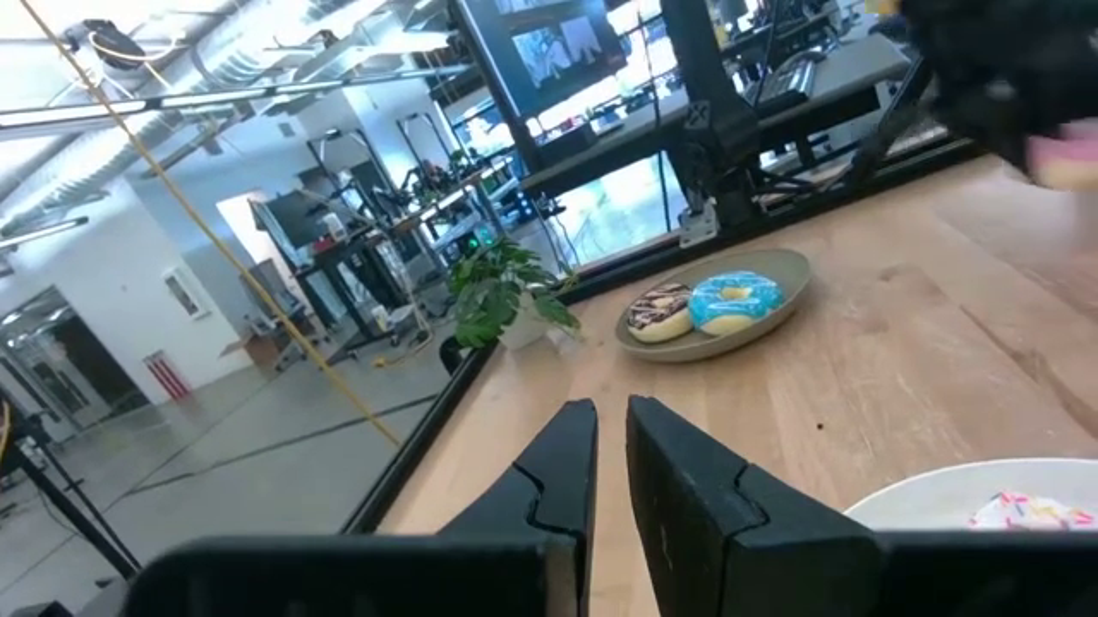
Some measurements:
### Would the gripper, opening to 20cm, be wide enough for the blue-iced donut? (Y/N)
Y

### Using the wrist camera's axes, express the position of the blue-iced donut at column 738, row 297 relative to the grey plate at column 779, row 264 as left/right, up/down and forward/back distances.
6.7cm left; 3.6cm down; 7.3cm back

